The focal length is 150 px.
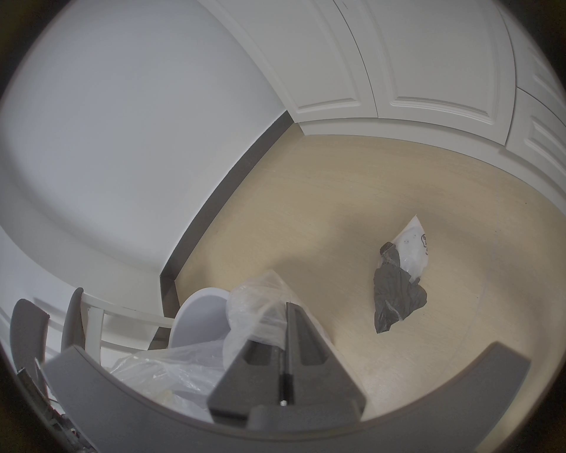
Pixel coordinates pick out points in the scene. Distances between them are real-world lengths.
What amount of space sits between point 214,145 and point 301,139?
1.408ft

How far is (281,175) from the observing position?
0.64 m

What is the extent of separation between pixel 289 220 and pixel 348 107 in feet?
1.44

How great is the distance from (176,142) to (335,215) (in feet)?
2.32

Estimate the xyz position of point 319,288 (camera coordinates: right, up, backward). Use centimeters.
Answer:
(8.6, -14.5, -33.9)

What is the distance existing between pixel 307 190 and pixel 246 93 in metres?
0.63

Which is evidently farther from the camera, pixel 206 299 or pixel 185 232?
pixel 185 232

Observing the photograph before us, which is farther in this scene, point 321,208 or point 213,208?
point 213,208

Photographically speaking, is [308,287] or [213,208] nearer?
[308,287]

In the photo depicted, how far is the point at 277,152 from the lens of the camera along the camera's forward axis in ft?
2.50

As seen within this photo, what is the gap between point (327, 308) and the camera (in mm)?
306

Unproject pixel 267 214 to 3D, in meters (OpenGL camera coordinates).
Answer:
(-0.058, 0.046, -0.564)

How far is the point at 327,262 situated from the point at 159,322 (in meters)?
0.52

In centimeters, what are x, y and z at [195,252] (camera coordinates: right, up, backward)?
(-46.7, -13.4, -74.0)

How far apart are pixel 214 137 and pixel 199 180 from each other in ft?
0.72

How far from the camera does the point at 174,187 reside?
0.60 meters

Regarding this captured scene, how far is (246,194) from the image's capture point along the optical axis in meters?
0.72

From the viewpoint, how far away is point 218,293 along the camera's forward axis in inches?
6.16

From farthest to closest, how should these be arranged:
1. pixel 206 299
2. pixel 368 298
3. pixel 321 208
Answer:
pixel 321 208, pixel 368 298, pixel 206 299

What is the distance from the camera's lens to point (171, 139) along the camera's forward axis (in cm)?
50.7

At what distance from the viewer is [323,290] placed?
1.090 feet

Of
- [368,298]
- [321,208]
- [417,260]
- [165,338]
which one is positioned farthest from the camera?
[165,338]

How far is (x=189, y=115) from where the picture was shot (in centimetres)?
50.9
